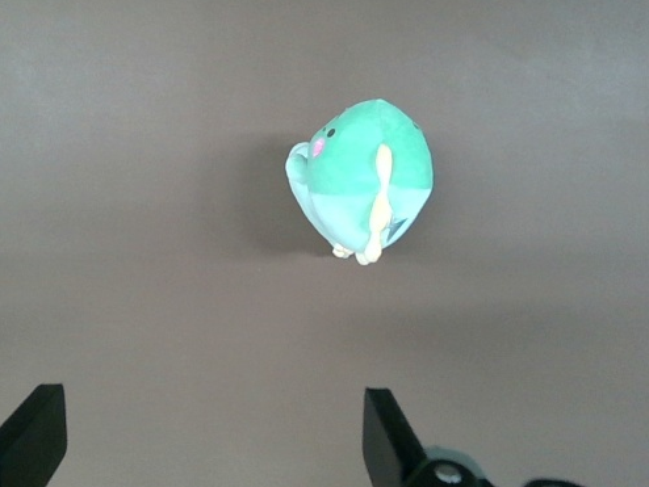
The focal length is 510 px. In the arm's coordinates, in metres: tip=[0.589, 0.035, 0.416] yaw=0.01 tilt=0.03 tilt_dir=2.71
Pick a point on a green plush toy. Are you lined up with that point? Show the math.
Green plush toy: at (361, 176)
Spot straight below the gripper: (250, 229)
Offset right in the picture ≈ 0.091 m
Offset up in the picture ≈ 0.064 m
Picture right, in the arm's axes = (cos(yaw), sin(yaw)) = (cos(0.01), sin(0.01)) = (1.000, 0.010)
Picture up, in the arm's axes = (-sin(yaw), cos(yaw)) = (-0.010, 1.000)
Move = offset right × picture right + offset up × picture up = 0.091 × (1.000, 0.010) + 0.064 × (-0.010, 1.000) = (0.090, 0.065) m
Goal = tip + move = (0.589, 0.035) + (0.090, 0.065) = (0.679, 0.100) m
Distance to move = √(0.090² + 0.065²) = 0.111 m
Lined up (within 0.02 m)? 0.111 ≥ 0.02, so no
